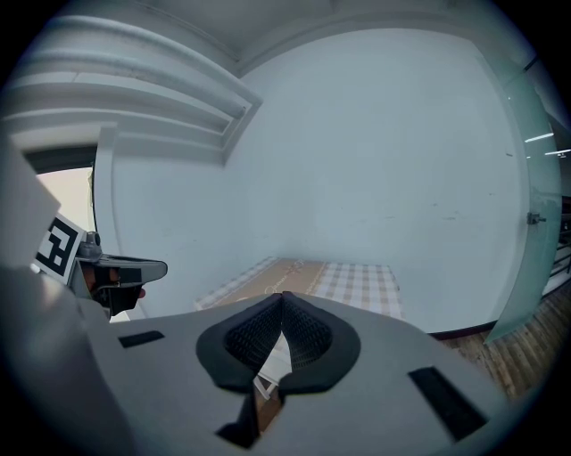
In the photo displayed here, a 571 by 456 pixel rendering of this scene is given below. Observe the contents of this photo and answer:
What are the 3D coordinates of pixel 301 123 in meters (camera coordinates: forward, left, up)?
(0.767, -0.113, 0.683)

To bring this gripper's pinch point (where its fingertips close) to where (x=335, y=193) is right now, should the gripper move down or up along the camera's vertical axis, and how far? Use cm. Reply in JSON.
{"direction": "up", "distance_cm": 24.7}

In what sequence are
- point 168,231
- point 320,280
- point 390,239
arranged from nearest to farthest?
1. point 320,280
2. point 390,239
3. point 168,231

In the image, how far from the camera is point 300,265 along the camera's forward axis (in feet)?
2.56

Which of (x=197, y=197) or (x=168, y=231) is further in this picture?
(x=197, y=197)

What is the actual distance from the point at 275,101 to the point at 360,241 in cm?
117.2

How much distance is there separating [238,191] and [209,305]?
3.015 feet

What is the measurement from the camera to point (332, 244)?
32.46 inches

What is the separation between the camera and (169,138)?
72.7 centimetres

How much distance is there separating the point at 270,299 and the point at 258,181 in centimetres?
102.0

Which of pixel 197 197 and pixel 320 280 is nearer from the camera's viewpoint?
pixel 320 280

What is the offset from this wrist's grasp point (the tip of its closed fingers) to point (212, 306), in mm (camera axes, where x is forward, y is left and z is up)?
(359, 282, -275)

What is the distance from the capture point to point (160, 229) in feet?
2.36

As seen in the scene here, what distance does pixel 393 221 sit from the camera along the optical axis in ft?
2.08

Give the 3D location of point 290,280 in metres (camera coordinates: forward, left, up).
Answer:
(0.639, -0.032, -0.265)

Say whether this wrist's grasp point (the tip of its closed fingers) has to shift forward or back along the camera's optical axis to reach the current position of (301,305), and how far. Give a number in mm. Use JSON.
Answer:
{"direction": "back", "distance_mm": 20}

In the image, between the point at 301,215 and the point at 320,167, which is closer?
the point at 320,167

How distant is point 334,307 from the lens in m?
0.08

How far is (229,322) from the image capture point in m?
0.07

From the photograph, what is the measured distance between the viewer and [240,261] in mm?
1283

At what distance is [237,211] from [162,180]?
2.121 ft

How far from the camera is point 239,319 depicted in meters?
0.07

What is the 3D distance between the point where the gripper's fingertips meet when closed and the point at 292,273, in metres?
0.63

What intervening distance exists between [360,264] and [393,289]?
0.810 feet

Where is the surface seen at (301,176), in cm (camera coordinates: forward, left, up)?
(84.5, -11.1, 32.2)

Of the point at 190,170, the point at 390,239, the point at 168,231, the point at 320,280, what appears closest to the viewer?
the point at 320,280

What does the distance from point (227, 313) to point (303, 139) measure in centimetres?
95.6
